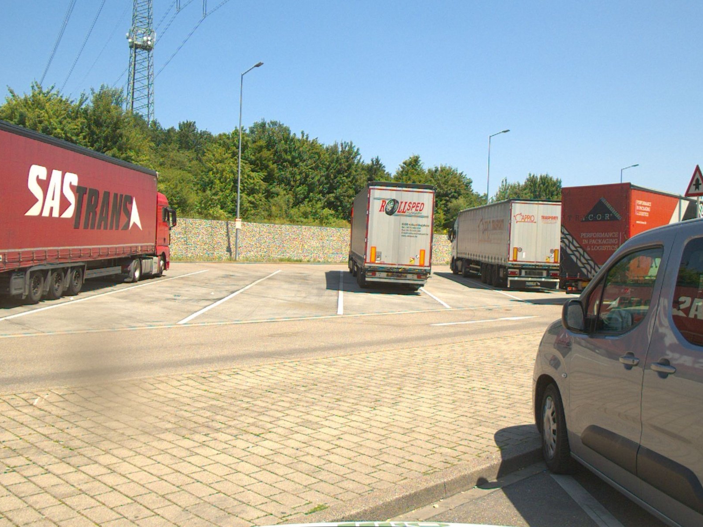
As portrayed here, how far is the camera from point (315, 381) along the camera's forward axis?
25.7 ft

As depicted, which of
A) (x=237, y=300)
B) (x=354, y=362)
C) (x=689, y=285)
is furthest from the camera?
(x=237, y=300)

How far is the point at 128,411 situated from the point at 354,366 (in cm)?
343

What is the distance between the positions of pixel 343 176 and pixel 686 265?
5826cm

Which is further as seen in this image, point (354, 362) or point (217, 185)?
point (217, 185)

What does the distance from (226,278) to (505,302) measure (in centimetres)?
1232

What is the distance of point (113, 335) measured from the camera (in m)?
13.0

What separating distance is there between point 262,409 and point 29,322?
995 cm

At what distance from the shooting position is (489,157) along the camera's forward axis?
69058 mm

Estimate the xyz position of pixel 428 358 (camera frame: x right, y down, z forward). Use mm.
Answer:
(1056, 1252, 9778)

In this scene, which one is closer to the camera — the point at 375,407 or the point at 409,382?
the point at 375,407

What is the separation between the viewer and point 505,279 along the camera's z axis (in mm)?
33970

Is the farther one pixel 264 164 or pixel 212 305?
pixel 264 164

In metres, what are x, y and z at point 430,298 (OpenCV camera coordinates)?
(2.81, 1.20, 25.25)

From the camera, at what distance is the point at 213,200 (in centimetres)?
5023

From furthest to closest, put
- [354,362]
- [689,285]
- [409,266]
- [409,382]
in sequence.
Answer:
[409,266]
[354,362]
[409,382]
[689,285]

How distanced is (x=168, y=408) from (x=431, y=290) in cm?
2418

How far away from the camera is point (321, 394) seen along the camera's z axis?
7171 mm

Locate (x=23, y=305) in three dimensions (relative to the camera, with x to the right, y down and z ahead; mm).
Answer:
(-8033, 965, 17404)

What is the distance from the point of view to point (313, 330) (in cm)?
1458

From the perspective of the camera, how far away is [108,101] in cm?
4499

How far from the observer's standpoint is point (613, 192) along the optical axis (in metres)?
24.2

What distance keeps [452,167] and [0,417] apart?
71121 millimetres
